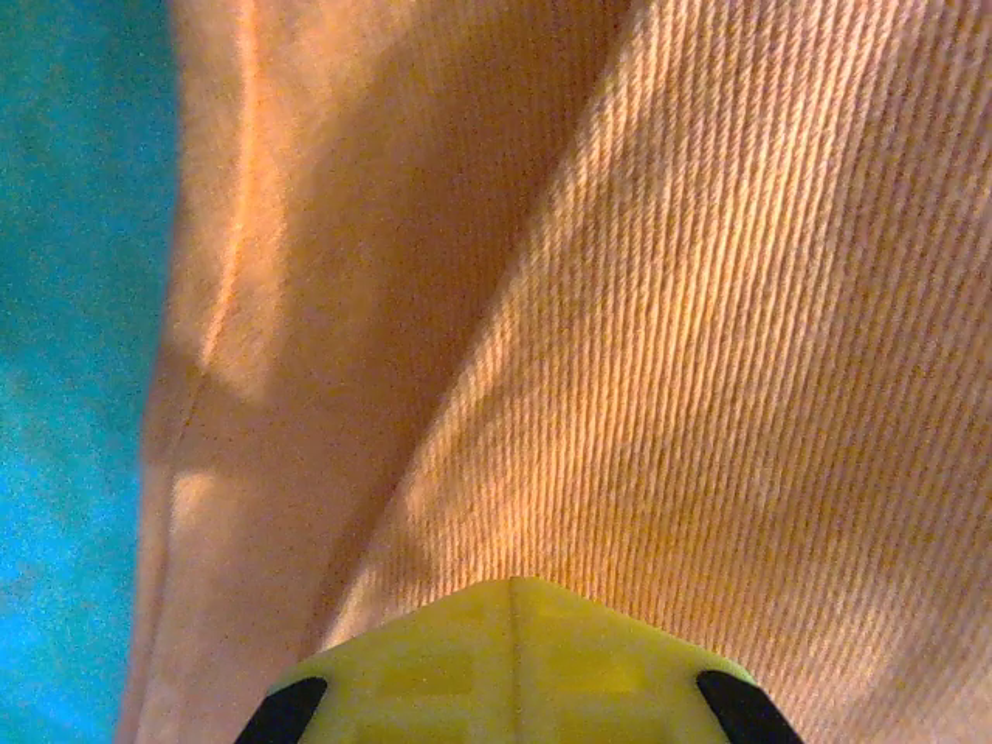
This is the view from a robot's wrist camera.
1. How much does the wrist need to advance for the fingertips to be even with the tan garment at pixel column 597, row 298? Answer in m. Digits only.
0.008
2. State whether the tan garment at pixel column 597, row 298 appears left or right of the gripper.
right
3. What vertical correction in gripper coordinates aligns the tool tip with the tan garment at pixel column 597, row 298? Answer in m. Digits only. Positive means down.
-0.047
